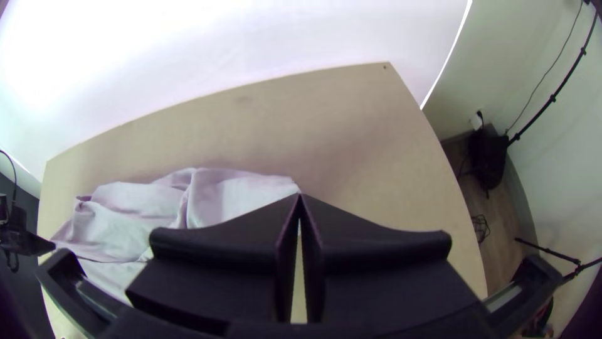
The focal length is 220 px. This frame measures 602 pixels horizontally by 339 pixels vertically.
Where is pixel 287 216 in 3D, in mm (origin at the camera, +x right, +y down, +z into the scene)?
(-4, 25, 70)

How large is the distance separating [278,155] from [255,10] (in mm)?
247

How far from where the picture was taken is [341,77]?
0.398 meters

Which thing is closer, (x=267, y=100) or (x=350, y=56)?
(x=267, y=100)

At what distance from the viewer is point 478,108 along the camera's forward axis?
0.883 m

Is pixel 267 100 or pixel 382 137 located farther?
pixel 267 100

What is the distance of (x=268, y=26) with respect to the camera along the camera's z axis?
34.4 centimetres

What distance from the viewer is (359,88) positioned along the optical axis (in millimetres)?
382

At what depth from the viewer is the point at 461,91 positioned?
0.694 m

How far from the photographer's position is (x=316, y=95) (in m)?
0.380

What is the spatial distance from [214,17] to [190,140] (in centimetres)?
22.1

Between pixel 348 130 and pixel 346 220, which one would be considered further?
pixel 348 130

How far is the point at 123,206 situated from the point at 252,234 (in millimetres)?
334

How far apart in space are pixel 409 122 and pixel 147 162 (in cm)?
48.6

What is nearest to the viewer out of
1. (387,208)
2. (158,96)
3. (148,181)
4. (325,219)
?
(325,219)

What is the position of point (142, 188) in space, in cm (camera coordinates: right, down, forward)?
(-23.4, 6.7, 25.1)

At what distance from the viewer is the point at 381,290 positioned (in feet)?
0.106

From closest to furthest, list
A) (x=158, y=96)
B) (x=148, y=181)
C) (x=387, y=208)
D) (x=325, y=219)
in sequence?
(x=325, y=219), (x=387, y=208), (x=148, y=181), (x=158, y=96)

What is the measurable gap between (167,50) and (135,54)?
0.232ft

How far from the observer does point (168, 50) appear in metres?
0.320

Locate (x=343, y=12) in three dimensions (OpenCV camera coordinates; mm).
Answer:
(83, -247, 347)

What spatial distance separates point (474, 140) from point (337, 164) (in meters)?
1.390

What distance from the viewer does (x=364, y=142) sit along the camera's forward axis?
324 millimetres
